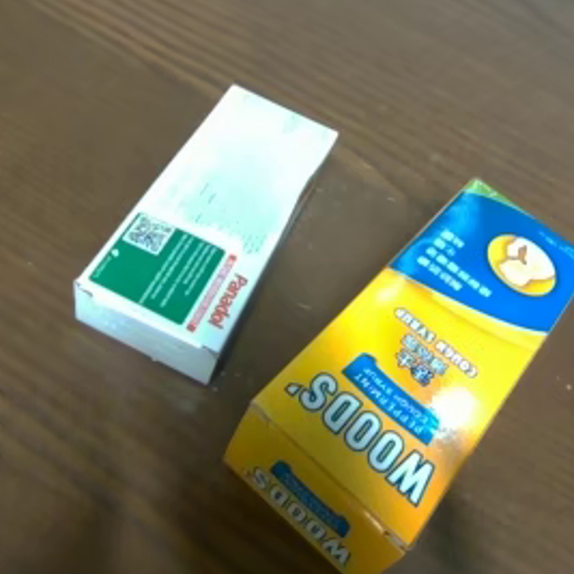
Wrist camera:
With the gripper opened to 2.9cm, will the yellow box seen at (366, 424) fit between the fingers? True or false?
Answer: False.
